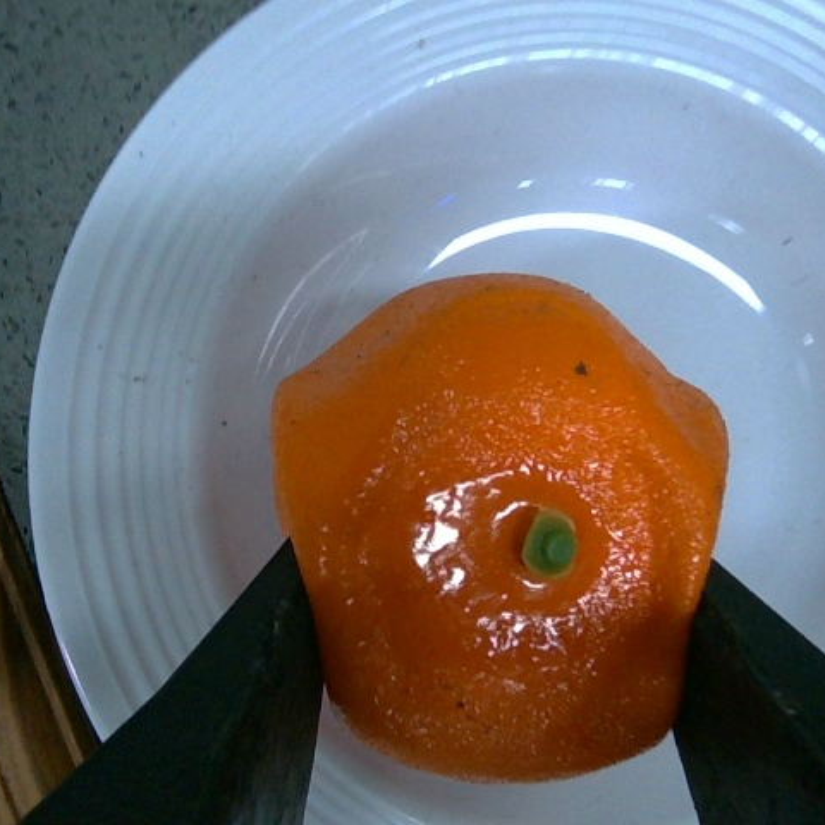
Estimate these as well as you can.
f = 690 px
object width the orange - 0.054 meters
